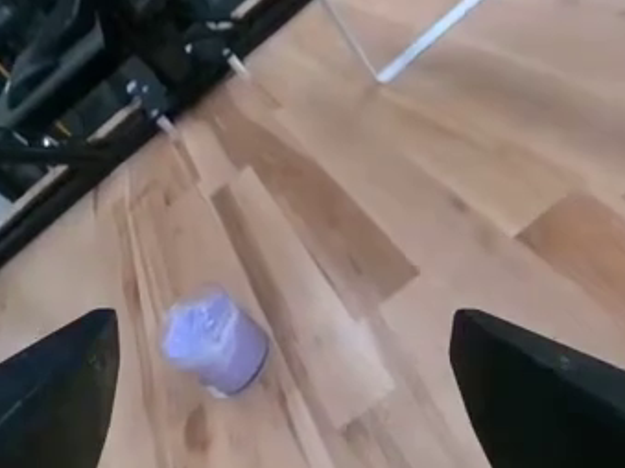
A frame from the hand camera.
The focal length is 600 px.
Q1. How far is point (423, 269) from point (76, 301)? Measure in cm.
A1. Best guess: 34 centimeters.

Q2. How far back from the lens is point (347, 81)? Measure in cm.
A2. It's 51 centimeters away.

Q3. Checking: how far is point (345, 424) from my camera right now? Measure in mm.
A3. 286 millimeters or so.

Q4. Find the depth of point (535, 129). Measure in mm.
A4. It's roughly 347 millimeters from the lens.

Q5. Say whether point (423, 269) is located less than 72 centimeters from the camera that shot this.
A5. Yes

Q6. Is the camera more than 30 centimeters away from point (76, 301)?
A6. Yes

